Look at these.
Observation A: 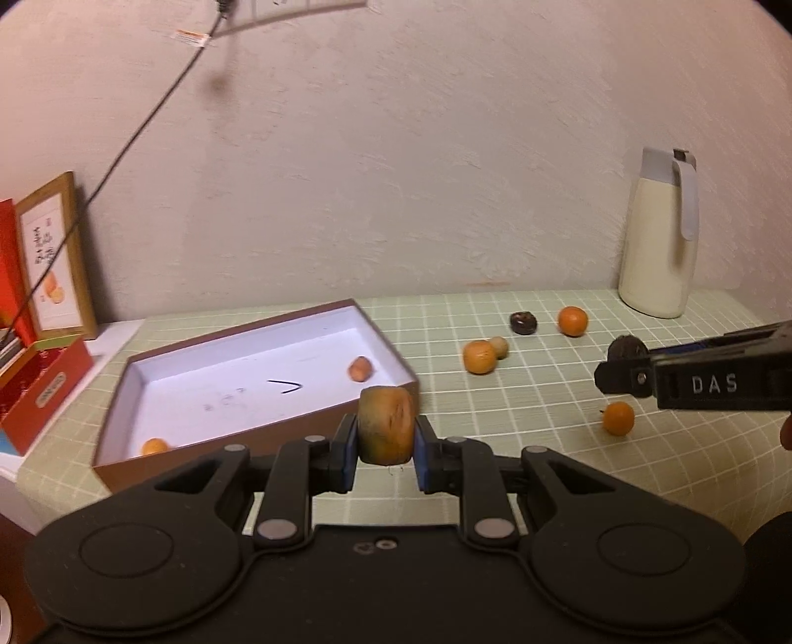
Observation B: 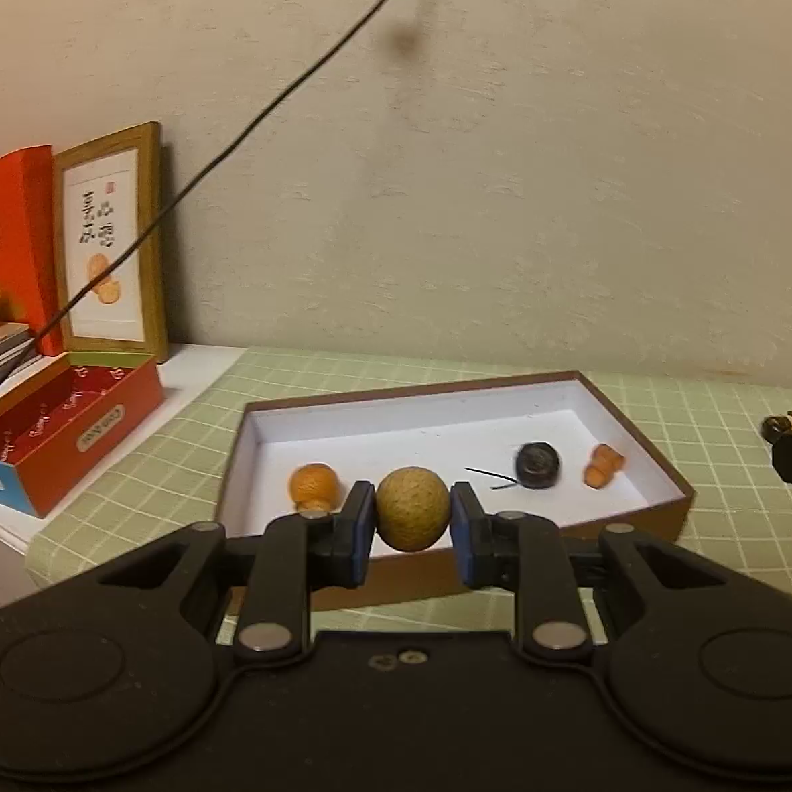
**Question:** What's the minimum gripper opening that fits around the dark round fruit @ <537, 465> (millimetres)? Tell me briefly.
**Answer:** roughly 38 millimetres

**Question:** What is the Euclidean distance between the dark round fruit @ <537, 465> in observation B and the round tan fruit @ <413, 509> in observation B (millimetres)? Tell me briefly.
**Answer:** That's roughly 275 millimetres.

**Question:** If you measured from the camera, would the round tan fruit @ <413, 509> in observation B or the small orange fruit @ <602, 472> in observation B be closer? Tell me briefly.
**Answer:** The round tan fruit is in front.

